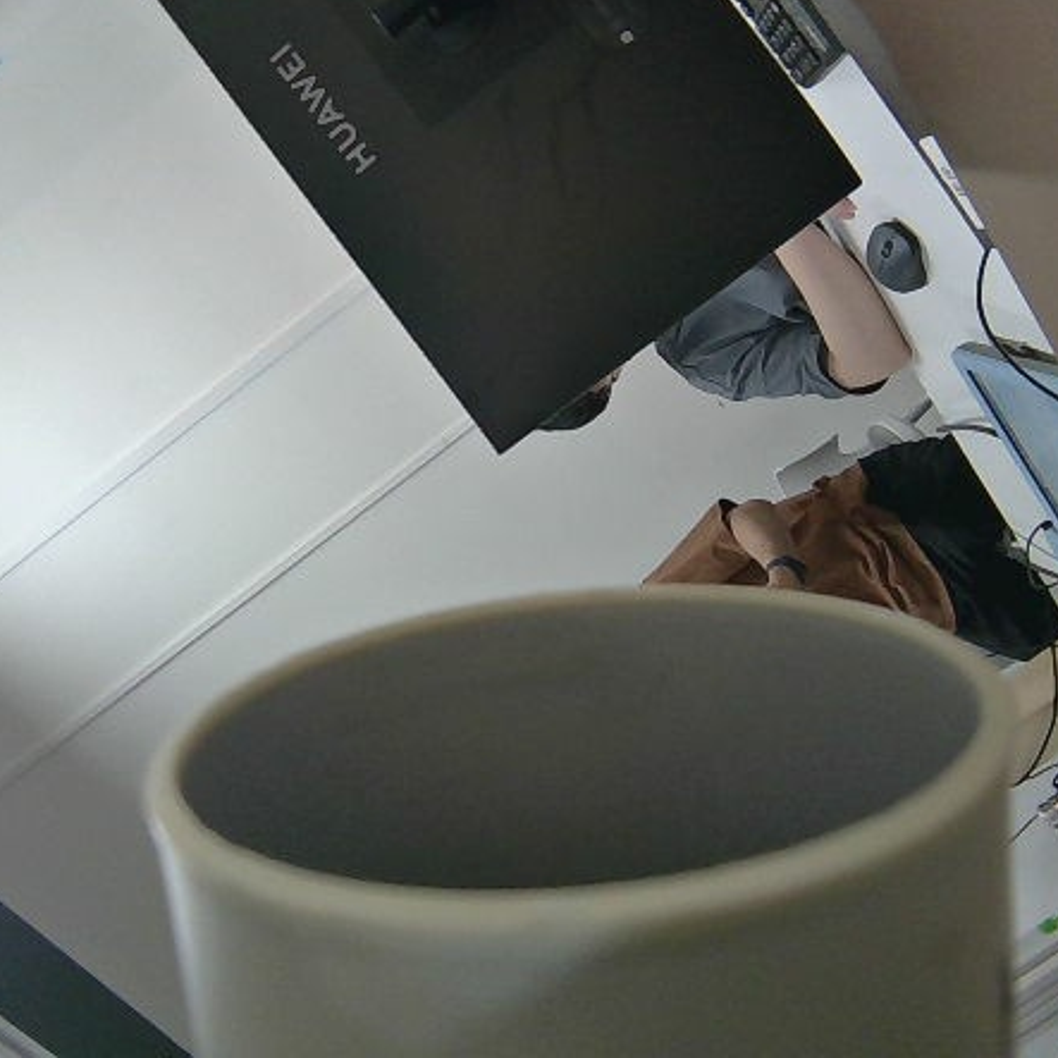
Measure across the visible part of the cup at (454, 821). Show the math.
True size ~ 7.6 cm
Edges: (151, 821), (1004, 821)
Size in the image = 1004 - 151 = 853 px
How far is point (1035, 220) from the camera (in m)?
0.66
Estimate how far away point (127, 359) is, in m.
2.57
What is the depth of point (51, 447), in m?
2.60
